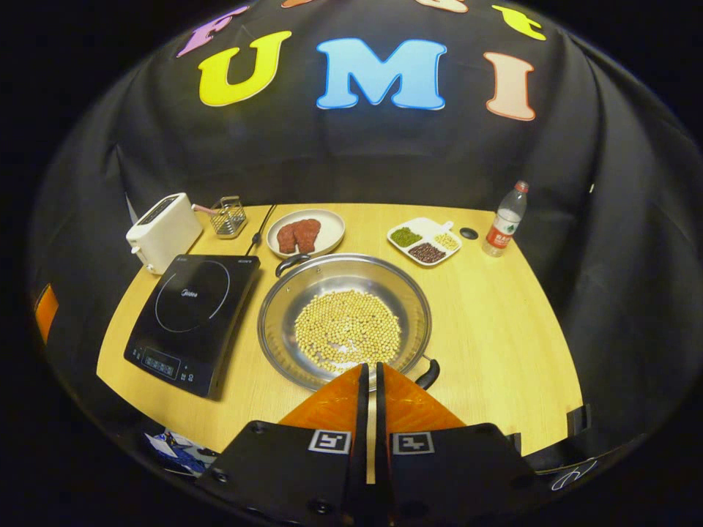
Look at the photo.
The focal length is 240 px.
How much distance lies between point (309, 304) and point (417, 391), point to point? [cm] Reply in plain English. Answer: Best guess: 35.9 centimetres.
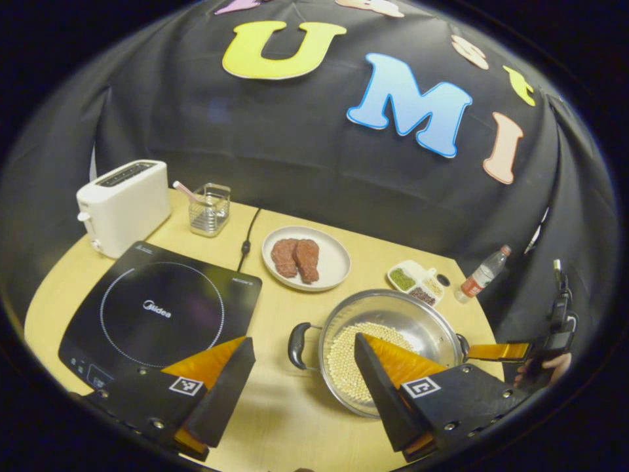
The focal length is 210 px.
How much distance lies between point (417, 322) and point (170, 145), point to point? [cm] Reply in plain English. Answer: Best guess: 90.4 centimetres.
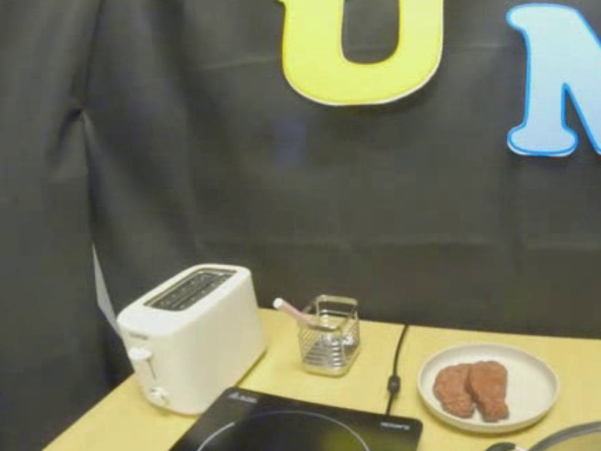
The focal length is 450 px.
How much distance lies between point (550, 219) and point (297, 202), point to point? [cm] Reply in plain English. Answer: Best guess: 48.9 centimetres.
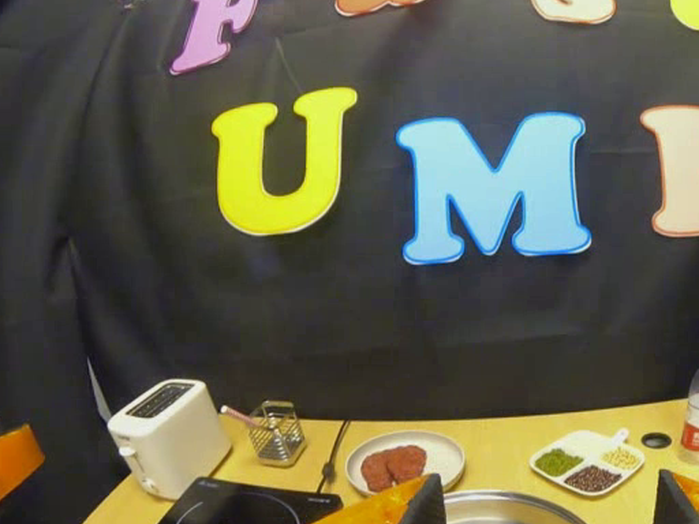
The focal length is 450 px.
How much distance lies between point (231, 178) and point (268, 412), point to point? [cm] Reply in plain English. Answer: Best guess: 55.1 centimetres.
